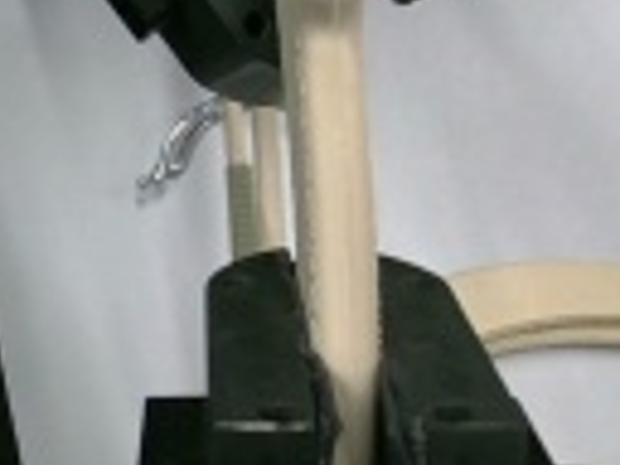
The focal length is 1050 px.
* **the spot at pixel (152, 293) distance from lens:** 27 cm
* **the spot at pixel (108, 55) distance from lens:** 32 cm
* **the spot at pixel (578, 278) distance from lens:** 26 cm
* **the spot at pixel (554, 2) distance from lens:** 32 cm
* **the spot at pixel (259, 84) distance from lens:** 14 cm
